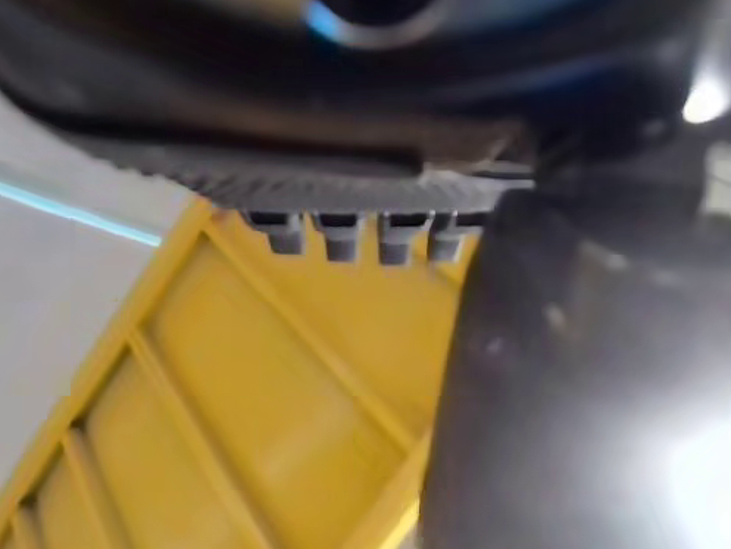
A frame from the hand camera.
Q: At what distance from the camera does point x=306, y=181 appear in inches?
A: 2.5 inches
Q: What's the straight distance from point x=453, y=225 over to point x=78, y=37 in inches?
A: 2.8 inches
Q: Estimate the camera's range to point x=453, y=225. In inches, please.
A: 3.8 inches
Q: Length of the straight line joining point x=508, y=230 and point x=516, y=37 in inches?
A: 0.8 inches
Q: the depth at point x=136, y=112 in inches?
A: 2.1 inches
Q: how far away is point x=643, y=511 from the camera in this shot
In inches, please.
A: 1.7 inches
